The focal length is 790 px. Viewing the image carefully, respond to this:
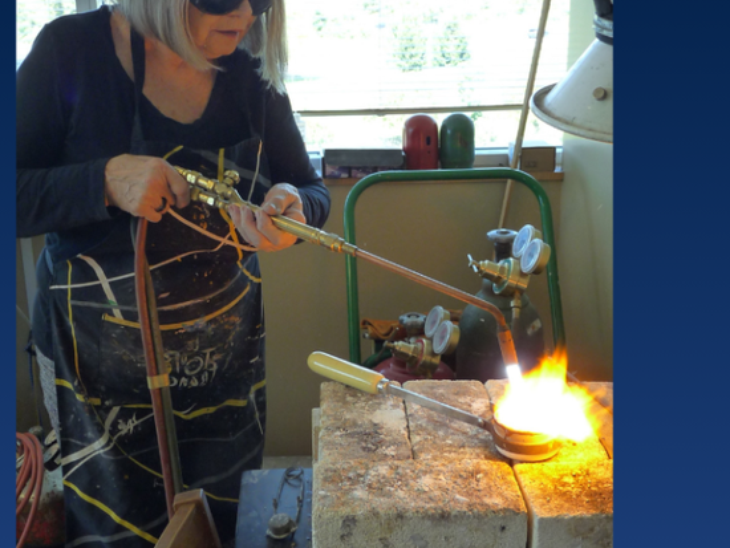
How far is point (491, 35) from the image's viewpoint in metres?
1.94

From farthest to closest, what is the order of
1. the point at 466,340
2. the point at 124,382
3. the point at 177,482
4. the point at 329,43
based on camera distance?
1. the point at 329,43
2. the point at 466,340
3. the point at 124,382
4. the point at 177,482

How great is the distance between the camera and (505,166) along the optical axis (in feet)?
6.46

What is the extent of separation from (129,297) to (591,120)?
644 mm

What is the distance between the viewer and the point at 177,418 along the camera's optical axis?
1.00 meters

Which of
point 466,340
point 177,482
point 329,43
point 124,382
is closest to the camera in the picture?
point 177,482

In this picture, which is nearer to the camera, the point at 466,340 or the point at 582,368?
the point at 466,340

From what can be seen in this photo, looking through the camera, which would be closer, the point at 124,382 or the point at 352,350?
the point at 124,382

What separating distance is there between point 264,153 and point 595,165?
1.01 meters

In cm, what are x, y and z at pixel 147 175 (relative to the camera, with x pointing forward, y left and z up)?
(76, 21, 10)

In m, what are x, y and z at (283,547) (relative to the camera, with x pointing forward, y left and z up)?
(0.82, 0.08, -0.28)

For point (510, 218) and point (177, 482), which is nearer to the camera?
point (177, 482)

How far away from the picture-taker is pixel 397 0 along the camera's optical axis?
1.89 m

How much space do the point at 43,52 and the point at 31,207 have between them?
0.17 meters

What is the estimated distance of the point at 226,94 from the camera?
94 centimetres

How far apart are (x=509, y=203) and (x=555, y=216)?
186 millimetres

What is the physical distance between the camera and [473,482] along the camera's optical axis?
0.71 meters

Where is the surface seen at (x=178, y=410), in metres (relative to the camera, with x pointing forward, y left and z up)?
(1.00, 0.24, -0.18)

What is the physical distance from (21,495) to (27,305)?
0.66 m

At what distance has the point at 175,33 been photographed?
2.73ft

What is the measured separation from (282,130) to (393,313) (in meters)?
1.03

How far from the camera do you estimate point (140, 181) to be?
0.76 meters

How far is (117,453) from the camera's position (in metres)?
0.97
